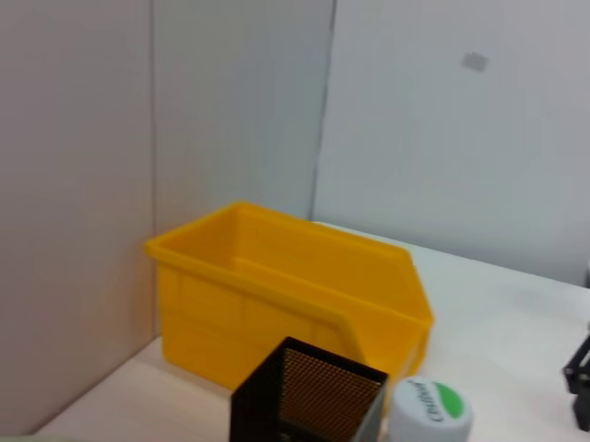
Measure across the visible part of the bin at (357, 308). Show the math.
True size ~ 22.8 cm
Edges: (159, 298), (421, 289)
Apparent size = sqrt((421 - 159)**2 + (298 - 289)**2) = 262 px
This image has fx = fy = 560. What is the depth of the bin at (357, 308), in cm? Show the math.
Depth = focal length * true size / apparent size = 560 * 22.8 / 262 = 48.7 cm
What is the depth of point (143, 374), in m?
0.49
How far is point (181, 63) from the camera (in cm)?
47.9
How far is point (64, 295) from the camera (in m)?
0.42
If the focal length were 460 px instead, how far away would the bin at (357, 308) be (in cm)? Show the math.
Depth = focal length * true size / apparent size = 460 * 22.8 / 262 = 40.0 cm
